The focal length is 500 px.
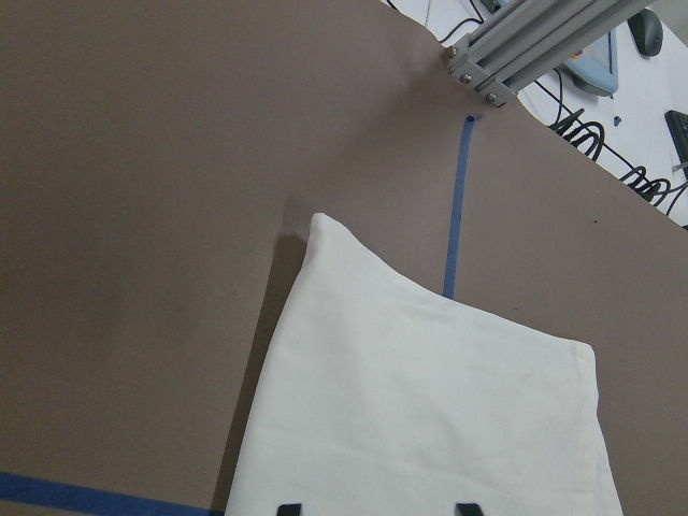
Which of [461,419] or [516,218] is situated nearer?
[461,419]

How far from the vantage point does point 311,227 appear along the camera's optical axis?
0.32 metres

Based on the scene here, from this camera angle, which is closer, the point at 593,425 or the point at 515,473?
the point at 515,473

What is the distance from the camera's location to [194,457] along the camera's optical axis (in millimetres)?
248

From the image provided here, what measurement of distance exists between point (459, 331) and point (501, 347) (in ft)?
0.15

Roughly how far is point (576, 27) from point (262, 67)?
0.24 metres

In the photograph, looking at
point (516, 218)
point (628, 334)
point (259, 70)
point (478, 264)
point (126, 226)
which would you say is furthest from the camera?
point (628, 334)

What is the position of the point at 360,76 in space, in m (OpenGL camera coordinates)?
(0.013, 0.143, -0.389)

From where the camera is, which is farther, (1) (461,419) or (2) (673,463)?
(2) (673,463)

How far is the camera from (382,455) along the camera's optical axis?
304 mm

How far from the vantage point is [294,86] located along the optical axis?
35.0 cm

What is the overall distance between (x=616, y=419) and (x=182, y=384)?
38.4 cm

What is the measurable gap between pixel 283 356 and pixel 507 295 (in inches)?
8.35

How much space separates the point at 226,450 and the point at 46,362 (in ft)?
0.31

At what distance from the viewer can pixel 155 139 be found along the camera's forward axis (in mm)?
284

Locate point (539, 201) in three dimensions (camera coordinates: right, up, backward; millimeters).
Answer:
(184, 56, -473)

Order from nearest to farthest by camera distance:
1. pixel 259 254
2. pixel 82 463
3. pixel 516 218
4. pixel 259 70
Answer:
pixel 82 463 → pixel 259 254 → pixel 259 70 → pixel 516 218

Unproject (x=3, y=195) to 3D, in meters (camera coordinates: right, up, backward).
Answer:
(-0.161, 0.031, -0.235)

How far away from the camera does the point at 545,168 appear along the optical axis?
49.4cm

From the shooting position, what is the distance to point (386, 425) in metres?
0.31

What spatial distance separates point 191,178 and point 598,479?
384 mm

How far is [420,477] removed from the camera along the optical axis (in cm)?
31.4

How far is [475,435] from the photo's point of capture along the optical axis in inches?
13.74
